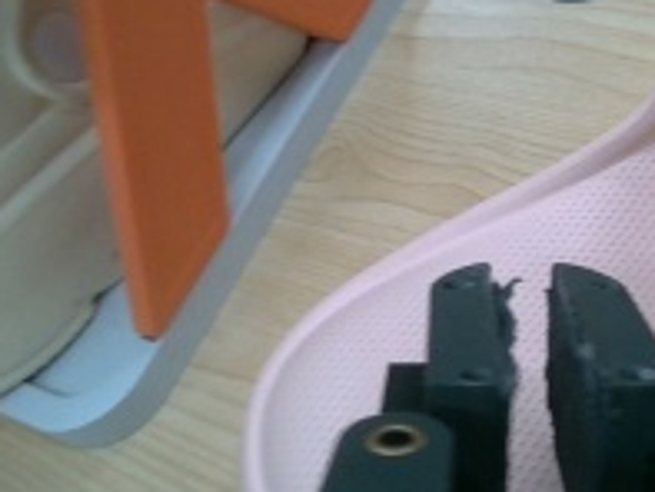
Pick the farther one: point (297, 407) or the orange cross brace located at (161, 74).
=> the orange cross brace located at (161, 74)
At what distance from the camera does point (254, 74) appear? Round it.
=> 23 centimetres
Quick one: depth of point (407, 443)? Round it.
=> 7 centimetres
Work out how far point (546, 34) is from the camera's viewpoint. Round it.
=> 22 centimetres
what depth is point (197, 81) at
Round it.
=> 19 centimetres
How far into the scene is point (114, 111), counting from the camera? Round it.
=> 17 centimetres
